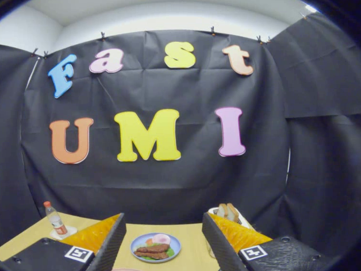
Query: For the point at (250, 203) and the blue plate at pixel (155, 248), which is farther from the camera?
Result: Comparing the point at (250, 203) with the blue plate at pixel (155, 248), the object at greater depth is the point at (250, 203).
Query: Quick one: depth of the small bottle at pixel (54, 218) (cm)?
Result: In this image, the depth of the small bottle at pixel (54, 218) is roughly 37.8 cm.
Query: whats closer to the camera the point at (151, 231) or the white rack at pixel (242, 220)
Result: Depth-wise, of the point at (151, 231) and the white rack at pixel (242, 220), the nearer is the white rack at pixel (242, 220).
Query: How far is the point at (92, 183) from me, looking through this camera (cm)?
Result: Measured from the camera, the point at (92, 183) is 75.4 cm away.
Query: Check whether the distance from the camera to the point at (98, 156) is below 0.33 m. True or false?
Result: False
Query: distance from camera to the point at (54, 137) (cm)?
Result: The point at (54, 137) has a depth from the camera of 75.3 cm.
